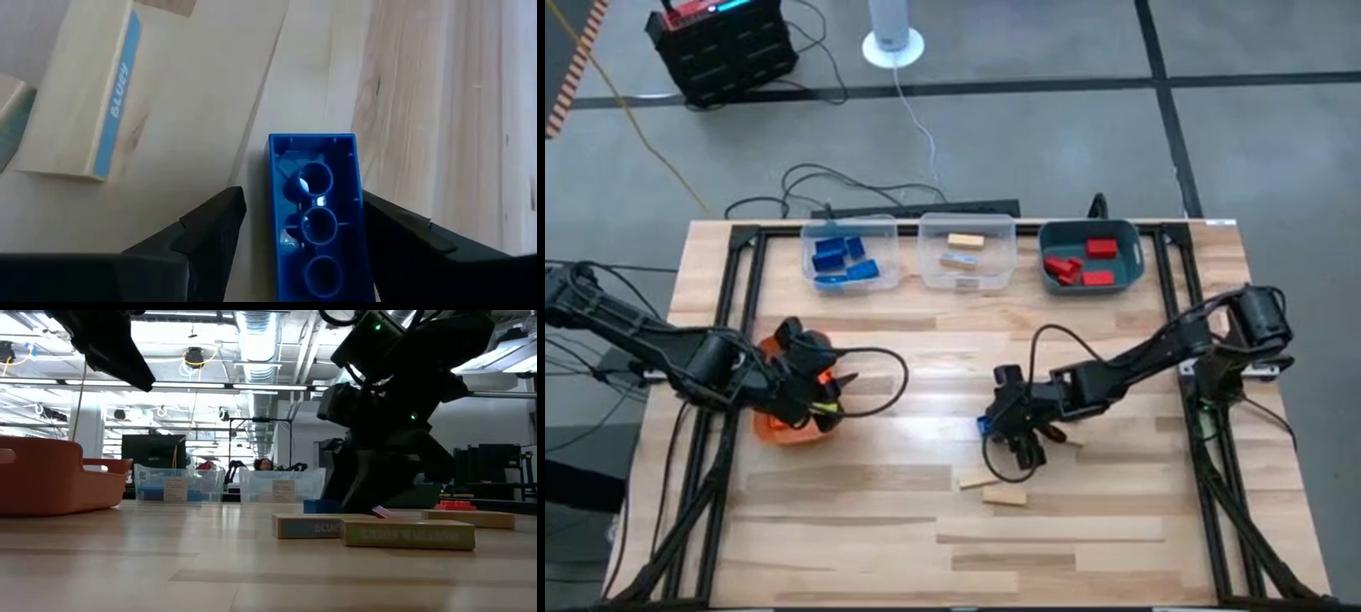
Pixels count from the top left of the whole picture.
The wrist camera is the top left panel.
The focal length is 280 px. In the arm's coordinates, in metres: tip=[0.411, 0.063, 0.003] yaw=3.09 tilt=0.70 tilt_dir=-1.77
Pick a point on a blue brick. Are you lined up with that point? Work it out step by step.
Blue brick: pixel (316, 219)
Spot straight below the gripper: (301, 200)
Offset right in the picture ~ 0.002 m
Offset up in the picture ~ -0.009 m
Picture right, in the arm's axes = (cos(yaw), sin(yaw)) = (cos(3.09), sin(3.09)) = (-0.999, 0.052)
Picture up, in the arm's axes = (-sin(yaw), cos(yaw)) = (-0.052, -0.999)
Move = offset right * picture right + offset up * picture up = 0.002 * (-0.999, 0.052) + (-0.009) * (-0.052, -0.999) = (-0.002, 0.009) m
New position = tip + move = (0.411, 0.063) + (-0.002, 0.009) = (0.409, 0.072) m
Length of the move = sqrt((-0.002)**2 + 0.009**2) = 0.009 m
Lined up (within 0.02 m)? 0.009 < 0.02, so yes
